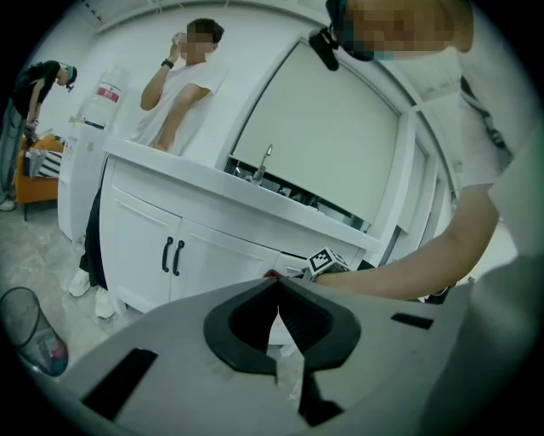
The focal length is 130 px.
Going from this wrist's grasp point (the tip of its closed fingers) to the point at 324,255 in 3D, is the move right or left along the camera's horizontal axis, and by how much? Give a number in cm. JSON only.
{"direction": "right", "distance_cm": 11.8}

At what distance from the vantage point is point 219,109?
62.4 centimetres

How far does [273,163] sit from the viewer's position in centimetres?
92.3

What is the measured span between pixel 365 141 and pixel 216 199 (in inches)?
57.02

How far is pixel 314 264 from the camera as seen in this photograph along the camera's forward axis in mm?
304

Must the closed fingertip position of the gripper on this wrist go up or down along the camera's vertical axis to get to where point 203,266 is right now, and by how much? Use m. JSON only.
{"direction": "down", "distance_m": 0.095}

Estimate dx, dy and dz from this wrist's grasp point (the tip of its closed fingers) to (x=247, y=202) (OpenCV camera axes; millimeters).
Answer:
(-69, -84, 174)

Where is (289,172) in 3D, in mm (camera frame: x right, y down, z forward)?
(113, -336, 956)

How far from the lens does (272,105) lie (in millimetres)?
829

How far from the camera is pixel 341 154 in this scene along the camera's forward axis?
99.6 centimetres

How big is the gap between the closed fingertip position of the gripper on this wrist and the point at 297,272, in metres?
0.315

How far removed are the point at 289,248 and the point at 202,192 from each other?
281mm

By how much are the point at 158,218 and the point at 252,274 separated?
1.036 ft

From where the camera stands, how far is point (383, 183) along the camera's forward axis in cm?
114.4

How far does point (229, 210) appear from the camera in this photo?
1.037 feet

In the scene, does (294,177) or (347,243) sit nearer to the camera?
(347,243)

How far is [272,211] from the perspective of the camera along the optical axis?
0.299 metres

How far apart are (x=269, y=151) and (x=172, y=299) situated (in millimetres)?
714

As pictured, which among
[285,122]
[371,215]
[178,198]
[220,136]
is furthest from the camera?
[371,215]

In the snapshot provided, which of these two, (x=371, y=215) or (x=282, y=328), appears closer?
(x=282, y=328)

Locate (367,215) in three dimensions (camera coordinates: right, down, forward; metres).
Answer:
(0.977, -0.001, 1.180)

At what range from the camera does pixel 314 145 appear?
0.944 metres

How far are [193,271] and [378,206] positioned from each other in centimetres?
165.3

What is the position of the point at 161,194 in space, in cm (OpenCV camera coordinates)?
(-30.0, -5.6, 27.1)

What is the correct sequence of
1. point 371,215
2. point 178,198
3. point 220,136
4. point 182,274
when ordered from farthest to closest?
point 371,215, point 220,136, point 182,274, point 178,198

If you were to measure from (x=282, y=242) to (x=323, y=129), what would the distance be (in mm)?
1057

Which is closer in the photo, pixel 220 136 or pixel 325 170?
pixel 220 136
